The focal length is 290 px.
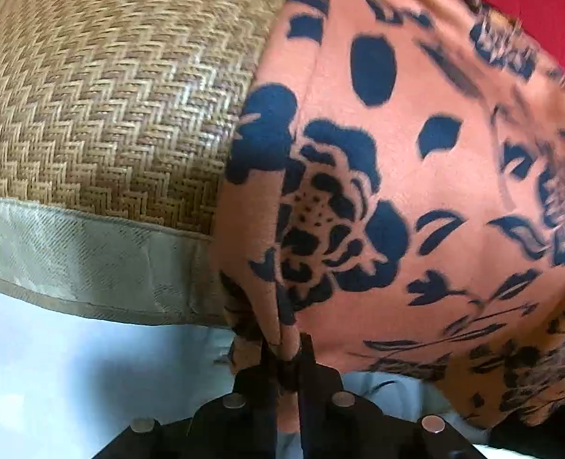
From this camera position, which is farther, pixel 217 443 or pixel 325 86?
pixel 325 86

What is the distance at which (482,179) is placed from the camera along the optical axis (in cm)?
8.8

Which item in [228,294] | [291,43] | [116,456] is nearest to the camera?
[116,456]

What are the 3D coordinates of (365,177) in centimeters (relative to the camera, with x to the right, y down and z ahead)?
(2.5, -1.6, 8.5)

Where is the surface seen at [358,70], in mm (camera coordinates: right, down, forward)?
(23, -49, 78)

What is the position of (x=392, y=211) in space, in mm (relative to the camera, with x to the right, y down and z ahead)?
(35, -6, 89)

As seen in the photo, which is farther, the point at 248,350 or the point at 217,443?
the point at 248,350

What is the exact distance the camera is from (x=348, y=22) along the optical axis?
77 millimetres

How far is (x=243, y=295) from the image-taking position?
3.58 inches

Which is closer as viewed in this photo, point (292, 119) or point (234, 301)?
point (292, 119)

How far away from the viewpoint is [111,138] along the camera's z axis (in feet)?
0.24

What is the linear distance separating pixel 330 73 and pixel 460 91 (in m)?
0.05

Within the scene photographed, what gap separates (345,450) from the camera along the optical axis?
57 mm

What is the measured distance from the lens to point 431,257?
0.314 feet

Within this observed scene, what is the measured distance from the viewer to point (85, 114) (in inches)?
2.73

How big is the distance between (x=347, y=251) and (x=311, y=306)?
0.03 metres

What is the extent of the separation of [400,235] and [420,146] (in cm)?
3.1

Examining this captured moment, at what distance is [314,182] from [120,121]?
60 mm

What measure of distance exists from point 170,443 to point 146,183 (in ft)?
0.24

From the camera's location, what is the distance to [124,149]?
0.07m

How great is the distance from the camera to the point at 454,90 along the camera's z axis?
0.09 metres

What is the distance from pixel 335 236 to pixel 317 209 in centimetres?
1.1

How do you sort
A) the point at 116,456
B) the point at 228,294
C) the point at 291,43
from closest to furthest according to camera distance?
the point at 116,456
the point at 291,43
the point at 228,294
